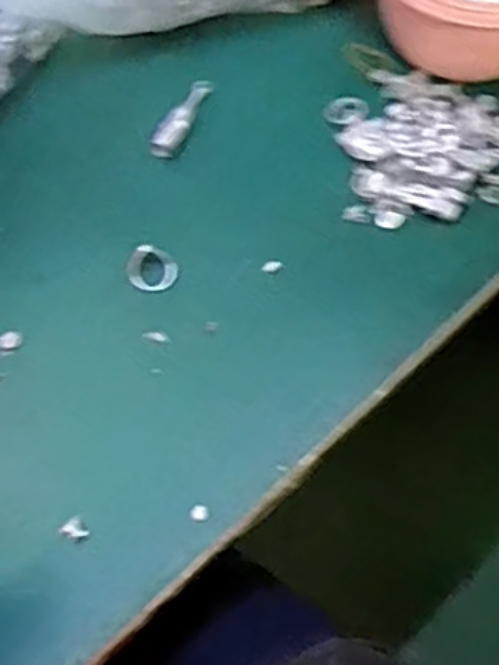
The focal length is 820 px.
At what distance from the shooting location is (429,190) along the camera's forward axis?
1.635ft

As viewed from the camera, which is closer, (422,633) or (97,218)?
(97,218)

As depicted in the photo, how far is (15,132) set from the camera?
1.765 ft

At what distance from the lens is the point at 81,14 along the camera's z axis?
1.766 ft

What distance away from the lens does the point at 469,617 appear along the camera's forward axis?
1078 mm

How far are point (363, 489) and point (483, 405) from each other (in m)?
0.22

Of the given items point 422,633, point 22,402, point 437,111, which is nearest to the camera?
point 22,402

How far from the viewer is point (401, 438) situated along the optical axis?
1246 mm

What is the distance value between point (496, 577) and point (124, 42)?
0.86m

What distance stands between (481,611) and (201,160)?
804mm

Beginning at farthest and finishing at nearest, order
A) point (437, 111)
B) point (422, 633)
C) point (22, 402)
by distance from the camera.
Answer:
point (422, 633) → point (437, 111) → point (22, 402)

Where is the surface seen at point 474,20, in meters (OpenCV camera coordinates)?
(0.132, -0.183, 0.473)

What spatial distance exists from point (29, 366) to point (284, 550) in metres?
0.85

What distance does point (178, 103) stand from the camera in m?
0.53

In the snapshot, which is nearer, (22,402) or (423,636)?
(22,402)

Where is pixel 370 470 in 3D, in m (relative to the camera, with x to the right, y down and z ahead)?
(0.184, 0.209, 1.253)

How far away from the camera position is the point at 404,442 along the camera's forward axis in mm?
1249

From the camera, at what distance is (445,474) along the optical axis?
126.6 centimetres

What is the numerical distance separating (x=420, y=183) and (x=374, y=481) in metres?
0.83

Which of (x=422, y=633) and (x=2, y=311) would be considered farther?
(x=422, y=633)

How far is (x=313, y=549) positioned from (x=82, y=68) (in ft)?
2.91

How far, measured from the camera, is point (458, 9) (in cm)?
46.7

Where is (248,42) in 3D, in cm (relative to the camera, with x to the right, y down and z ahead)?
(-0.1, -20.4, 56.4)
